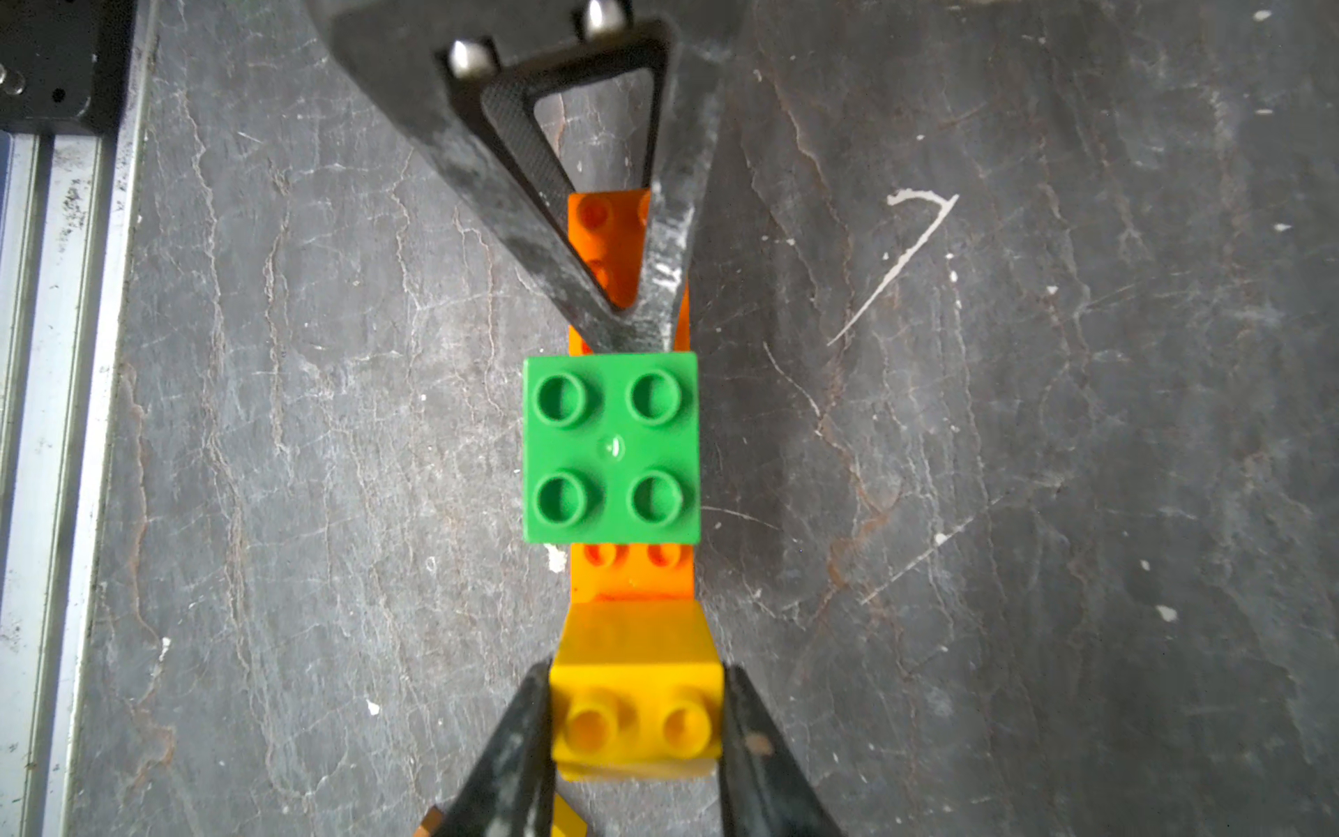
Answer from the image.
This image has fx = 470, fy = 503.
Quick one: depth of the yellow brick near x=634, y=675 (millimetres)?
Roughly 81 millimetres
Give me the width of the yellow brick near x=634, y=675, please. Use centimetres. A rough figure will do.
Roughly 3 centimetres
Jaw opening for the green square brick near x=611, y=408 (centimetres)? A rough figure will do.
Roughly 3 centimetres
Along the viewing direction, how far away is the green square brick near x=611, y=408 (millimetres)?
Roughly 84 millimetres
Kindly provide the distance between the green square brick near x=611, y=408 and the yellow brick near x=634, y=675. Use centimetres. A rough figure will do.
Roughly 4 centimetres
